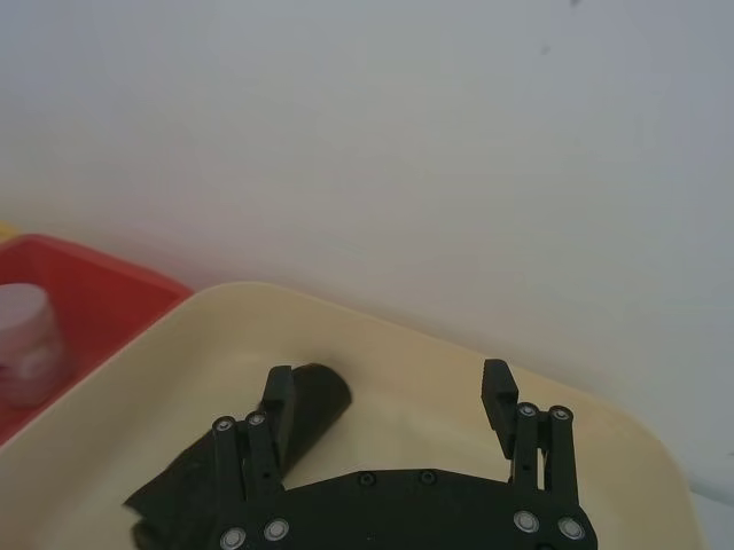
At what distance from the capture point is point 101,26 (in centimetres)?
34.5

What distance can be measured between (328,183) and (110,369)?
0.195m

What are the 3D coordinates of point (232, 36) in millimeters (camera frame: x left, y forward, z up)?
(94, 314, 167)

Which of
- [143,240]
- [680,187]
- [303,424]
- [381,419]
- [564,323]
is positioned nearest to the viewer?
[680,187]

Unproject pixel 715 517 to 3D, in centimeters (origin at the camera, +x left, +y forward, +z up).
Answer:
(-26.9, 34.8, -18.9)

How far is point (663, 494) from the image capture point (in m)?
0.293

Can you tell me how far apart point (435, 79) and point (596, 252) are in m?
0.157

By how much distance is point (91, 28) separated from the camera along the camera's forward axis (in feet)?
1.144

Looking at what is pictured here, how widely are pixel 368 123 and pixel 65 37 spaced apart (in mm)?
263

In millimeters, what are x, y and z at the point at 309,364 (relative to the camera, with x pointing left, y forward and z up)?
(47, 366, -73)

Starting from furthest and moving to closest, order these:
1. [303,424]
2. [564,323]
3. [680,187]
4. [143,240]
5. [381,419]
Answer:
1. [143,240]
2. [381,419]
3. [564,323]
4. [303,424]
5. [680,187]

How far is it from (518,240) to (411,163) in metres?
0.093

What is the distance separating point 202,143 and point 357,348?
21.1cm

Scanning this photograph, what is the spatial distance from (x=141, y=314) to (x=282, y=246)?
0.439 feet

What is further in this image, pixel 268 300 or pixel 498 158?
pixel 268 300

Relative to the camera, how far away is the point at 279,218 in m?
0.378

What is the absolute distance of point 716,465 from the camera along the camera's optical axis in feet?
1.164

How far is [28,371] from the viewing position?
0.313 meters

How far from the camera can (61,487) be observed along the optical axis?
269 millimetres

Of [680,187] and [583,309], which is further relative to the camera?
[583,309]

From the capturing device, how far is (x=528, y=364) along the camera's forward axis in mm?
366

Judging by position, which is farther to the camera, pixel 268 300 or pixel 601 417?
pixel 268 300

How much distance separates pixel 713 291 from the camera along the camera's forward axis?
0.291m
